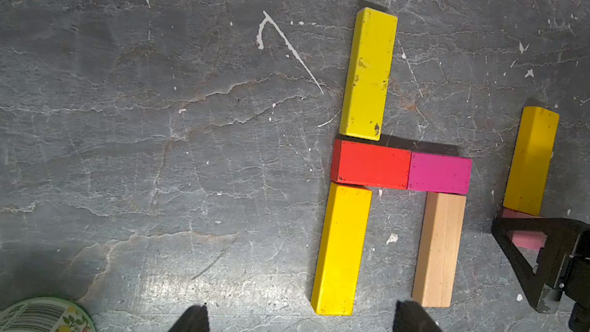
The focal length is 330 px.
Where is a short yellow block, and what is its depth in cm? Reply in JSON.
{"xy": [540, 121], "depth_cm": 29.5}
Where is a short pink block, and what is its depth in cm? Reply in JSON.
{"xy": [438, 172], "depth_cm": 26.3}
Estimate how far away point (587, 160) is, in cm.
33.6
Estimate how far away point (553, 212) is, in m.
0.325
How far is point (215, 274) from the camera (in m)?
0.230
